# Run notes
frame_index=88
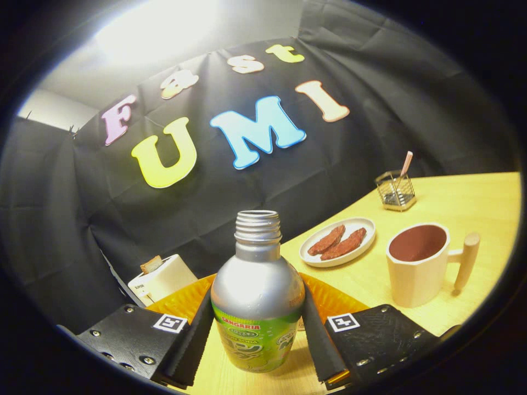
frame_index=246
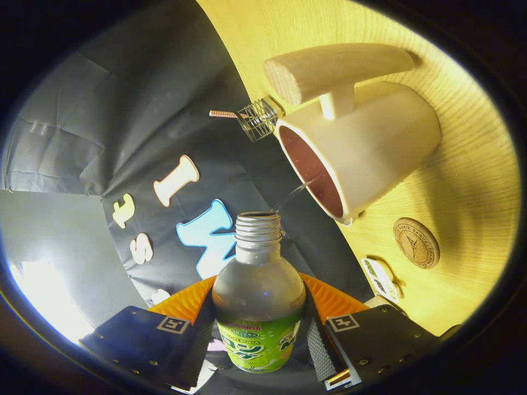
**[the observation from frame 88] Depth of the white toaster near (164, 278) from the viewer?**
0.337 meters.

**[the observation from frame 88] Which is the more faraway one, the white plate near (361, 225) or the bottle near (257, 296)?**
The white plate.

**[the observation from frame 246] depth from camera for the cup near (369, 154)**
0.080 meters.

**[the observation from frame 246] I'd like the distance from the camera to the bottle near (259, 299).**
0.088 meters.

